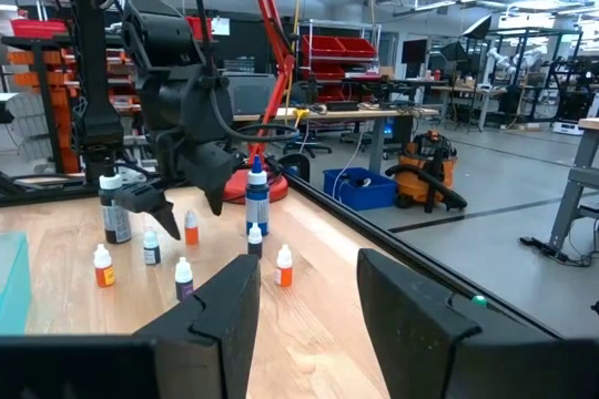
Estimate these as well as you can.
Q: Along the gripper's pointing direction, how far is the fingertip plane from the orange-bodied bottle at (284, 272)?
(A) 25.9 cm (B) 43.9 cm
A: A
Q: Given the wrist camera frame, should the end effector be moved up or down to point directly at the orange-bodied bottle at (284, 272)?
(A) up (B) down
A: B
